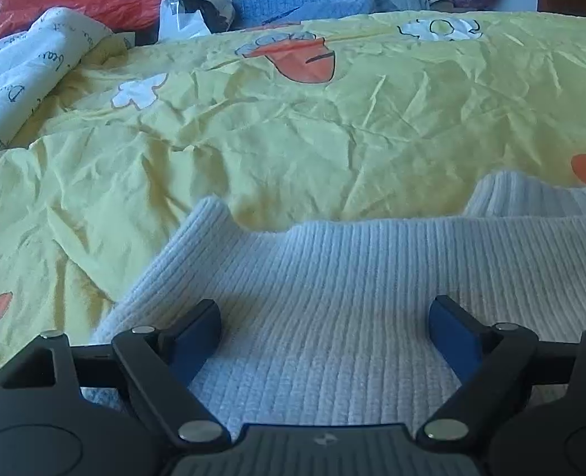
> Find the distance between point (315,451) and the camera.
I'd estimate 0.058 meters.
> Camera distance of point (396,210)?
Depth: 0.208 meters.
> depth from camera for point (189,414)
The camera is 0.069 meters from point (189,414).
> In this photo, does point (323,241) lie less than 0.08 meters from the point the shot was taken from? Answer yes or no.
no
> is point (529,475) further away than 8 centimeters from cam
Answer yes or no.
no
